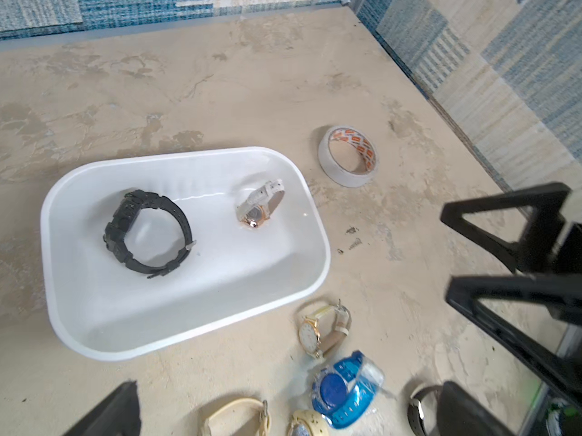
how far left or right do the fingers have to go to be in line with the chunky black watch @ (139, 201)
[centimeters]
Should be 14.2 centimeters to the left.

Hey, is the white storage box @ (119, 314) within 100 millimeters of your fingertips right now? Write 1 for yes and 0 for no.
0

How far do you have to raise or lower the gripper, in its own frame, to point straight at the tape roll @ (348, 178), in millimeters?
Go 53 millimeters down.

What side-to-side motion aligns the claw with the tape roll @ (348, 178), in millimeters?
It's 82 millimeters to the right.

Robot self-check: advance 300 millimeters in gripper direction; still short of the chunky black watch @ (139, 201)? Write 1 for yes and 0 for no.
0

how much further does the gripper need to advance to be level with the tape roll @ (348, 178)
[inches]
Roughly 13.6 inches ahead of the tips.

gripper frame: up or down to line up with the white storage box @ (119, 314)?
Move the gripper down.

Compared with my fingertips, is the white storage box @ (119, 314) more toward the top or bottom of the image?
The white storage box @ (119, 314) is closer to the top edge than the fingertips.

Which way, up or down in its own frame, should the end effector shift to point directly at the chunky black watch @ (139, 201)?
It's down.

